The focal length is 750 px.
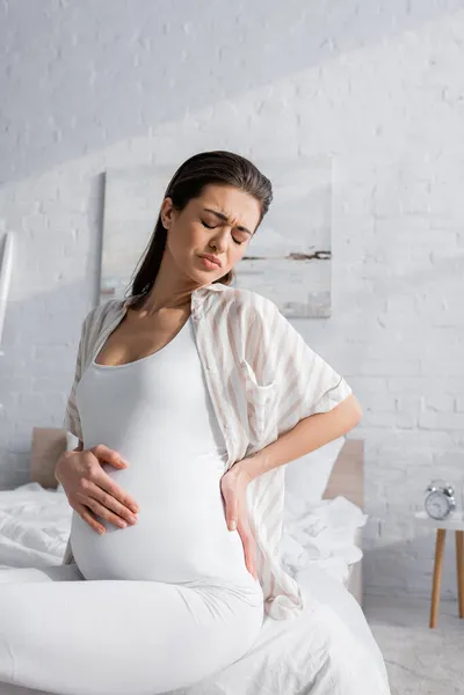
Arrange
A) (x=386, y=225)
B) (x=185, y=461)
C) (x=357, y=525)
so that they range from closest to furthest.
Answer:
1. (x=185, y=461)
2. (x=357, y=525)
3. (x=386, y=225)

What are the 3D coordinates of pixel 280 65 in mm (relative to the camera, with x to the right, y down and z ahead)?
(260, -1524, 4039)

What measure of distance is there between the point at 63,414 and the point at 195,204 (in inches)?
119

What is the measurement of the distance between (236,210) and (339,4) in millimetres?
3245

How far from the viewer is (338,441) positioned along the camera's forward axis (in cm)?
356

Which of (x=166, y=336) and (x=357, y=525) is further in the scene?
(x=357, y=525)

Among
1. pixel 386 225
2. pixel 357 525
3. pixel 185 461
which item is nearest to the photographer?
pixel 185 461

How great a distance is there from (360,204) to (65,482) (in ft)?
9.99

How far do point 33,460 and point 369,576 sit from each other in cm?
183

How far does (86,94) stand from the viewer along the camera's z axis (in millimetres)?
4238

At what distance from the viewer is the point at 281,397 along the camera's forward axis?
3.99 feet

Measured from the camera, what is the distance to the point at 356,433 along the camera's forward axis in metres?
3.79

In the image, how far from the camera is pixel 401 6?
3.95 meters

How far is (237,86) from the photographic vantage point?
4078 mm

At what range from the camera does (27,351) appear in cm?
414

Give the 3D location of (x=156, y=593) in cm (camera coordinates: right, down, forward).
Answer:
(-10, 32, 98)

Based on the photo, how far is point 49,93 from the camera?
4.28 m

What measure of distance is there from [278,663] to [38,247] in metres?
3.49

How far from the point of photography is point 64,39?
427 centimetres

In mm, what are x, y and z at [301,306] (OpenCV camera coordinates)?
(358, -214, 3885)

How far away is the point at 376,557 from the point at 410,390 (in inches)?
33.3

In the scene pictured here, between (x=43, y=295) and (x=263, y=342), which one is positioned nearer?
(x=263, y=342)

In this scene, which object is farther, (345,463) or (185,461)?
(345,463)
